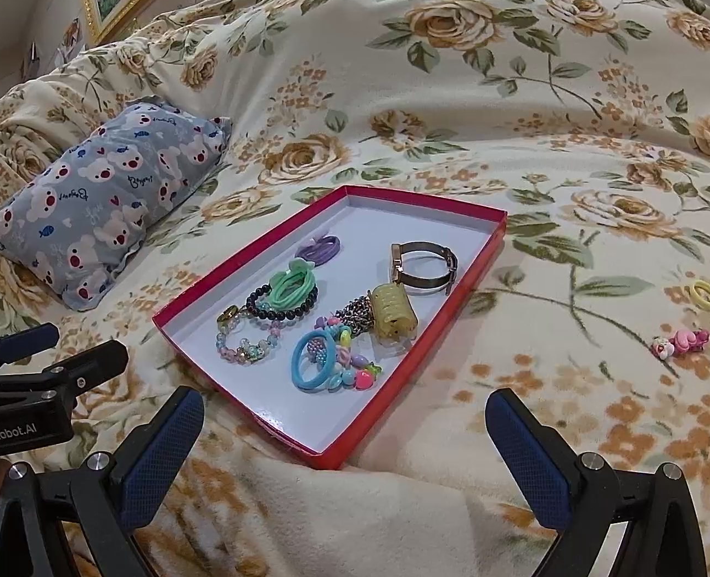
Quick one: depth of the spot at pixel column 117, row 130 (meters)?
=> About 0.536m.
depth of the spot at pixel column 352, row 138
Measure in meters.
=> About 0.596m.
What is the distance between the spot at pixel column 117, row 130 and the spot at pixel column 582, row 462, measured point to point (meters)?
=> About 0.834m.
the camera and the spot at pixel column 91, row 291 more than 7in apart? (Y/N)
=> Y.
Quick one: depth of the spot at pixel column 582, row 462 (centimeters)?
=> About 6.4cm.
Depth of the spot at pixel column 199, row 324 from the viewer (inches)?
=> About 11.5in.
